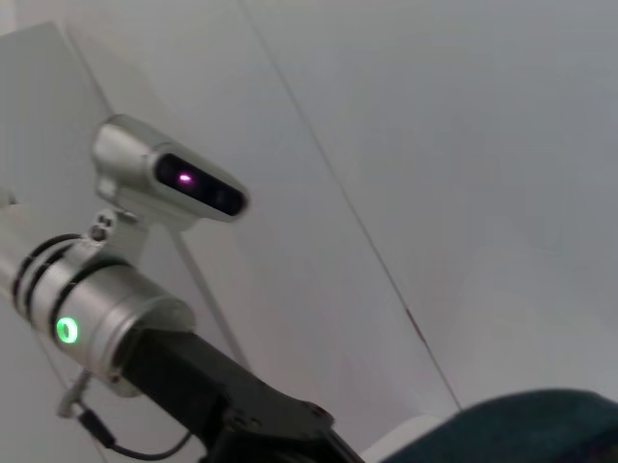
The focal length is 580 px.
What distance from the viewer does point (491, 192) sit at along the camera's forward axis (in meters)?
0.440

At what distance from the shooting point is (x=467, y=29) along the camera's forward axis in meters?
0.393

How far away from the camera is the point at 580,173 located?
38.4 cm

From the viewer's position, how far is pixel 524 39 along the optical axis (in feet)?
1.212

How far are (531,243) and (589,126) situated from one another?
102 mm

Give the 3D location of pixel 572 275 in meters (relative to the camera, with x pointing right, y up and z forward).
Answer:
(0.184, -0.031, 0.424)

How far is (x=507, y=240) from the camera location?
450mm

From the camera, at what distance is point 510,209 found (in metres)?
0.436

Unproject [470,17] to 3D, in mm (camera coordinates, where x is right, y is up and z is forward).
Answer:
(102, 142, 388)

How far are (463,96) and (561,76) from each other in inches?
2.81

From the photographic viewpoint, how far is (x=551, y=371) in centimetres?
48.2

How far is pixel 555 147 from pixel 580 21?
0.265ft

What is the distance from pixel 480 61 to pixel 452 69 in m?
0.024

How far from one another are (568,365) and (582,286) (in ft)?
0.260

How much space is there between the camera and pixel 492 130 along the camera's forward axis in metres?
0.415

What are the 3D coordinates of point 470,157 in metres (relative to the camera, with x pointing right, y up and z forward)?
(0.116, 0.056, 0.439)

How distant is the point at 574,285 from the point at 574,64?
160 millimetres

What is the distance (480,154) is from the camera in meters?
0.431
